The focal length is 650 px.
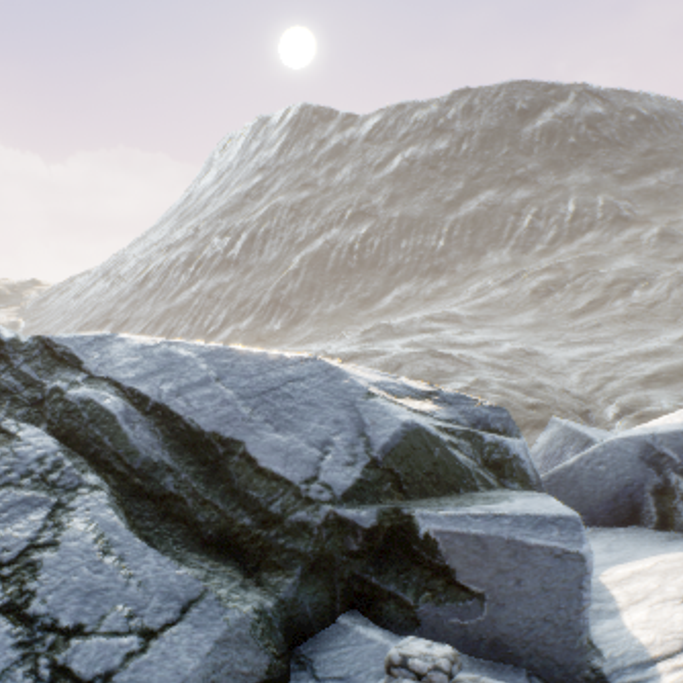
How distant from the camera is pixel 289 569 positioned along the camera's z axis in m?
9.61

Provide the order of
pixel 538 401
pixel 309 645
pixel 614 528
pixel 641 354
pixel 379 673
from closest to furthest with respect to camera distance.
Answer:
pixel 379 673 → pixel 309 645 → pixel 614 528 → pixel 538 401 → pixel 641 354

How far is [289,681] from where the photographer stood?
28.5ft

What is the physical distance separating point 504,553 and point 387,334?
4254 cm

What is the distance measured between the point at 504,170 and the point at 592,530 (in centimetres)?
7563

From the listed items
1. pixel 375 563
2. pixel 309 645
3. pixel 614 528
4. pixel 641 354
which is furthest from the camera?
pixel 641 354

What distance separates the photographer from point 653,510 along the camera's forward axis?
1489 centimetres

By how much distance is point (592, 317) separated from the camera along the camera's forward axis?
5322cm

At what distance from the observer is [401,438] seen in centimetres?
1179

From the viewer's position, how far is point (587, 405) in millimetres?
35204

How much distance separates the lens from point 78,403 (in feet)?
38.2

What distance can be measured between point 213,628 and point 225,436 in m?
3.94

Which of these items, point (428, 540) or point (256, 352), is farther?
point (256, 352)

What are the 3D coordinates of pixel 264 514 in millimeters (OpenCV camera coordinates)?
(-1261, 2809, 10273)

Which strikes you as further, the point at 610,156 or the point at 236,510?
the point at 610,156

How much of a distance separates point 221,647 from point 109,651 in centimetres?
138

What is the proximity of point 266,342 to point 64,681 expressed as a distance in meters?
66.2

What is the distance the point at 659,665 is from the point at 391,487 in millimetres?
4323

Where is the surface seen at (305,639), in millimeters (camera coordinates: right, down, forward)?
(-545, 4418, 9351)

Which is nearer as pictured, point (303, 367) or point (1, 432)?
point (1, 432)

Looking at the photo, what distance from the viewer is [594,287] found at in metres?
58.2

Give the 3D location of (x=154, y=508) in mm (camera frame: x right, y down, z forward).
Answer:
(-3160, 2825, 10445)

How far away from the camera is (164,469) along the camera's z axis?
10784 millimetres
